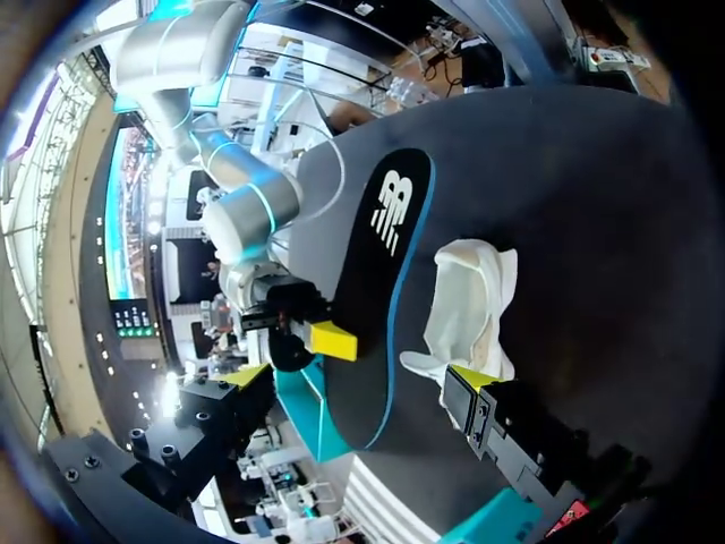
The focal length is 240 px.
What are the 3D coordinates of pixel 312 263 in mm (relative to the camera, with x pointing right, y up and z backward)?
(-166, 49, -815)

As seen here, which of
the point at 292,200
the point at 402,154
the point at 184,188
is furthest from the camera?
the point at 184,188

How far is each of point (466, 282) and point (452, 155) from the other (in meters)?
0.23

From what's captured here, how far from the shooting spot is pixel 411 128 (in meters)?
0.42

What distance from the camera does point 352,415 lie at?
18.9cm

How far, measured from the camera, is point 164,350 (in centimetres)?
462.5

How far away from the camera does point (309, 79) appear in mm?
1458

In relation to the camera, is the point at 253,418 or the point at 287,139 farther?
the point at 287,139

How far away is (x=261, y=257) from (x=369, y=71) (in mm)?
2007

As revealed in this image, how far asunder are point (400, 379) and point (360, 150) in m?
0.57

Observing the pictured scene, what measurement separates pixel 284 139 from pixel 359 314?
3.95 meters

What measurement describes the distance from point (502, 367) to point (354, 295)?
0.25m

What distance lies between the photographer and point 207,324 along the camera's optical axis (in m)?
5.19

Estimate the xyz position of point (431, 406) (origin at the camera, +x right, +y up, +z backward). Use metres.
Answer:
(0.138, -0.250, -0.405)

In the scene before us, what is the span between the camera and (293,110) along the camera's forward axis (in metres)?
3.12

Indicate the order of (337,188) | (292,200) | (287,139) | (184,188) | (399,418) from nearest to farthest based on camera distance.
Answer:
(292,200) < (399,418) < (337,188) < (287,139) < (184,188)

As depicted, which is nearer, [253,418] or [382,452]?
[253,418]

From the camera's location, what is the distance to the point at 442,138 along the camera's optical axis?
0.37 meters

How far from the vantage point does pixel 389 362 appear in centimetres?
15.6

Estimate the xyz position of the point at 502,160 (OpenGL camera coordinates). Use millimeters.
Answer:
(213, 176, -282)

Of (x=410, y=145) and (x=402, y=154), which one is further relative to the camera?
(x=410, y=145)

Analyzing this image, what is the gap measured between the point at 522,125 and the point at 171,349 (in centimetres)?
729.4

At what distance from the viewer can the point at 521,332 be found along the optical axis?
0.900 feet
